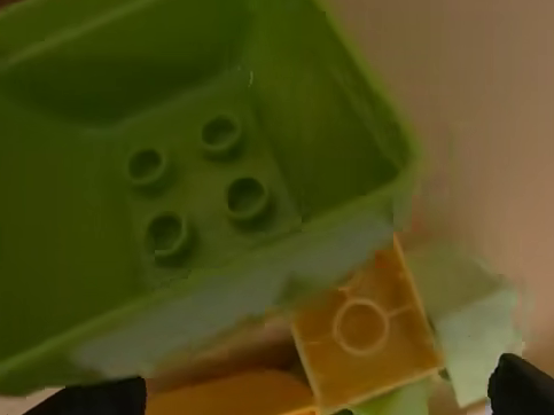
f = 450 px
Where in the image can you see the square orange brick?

(365, 329)

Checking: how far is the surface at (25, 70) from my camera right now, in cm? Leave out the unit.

9

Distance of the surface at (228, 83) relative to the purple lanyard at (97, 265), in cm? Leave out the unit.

Purple lanyard not found

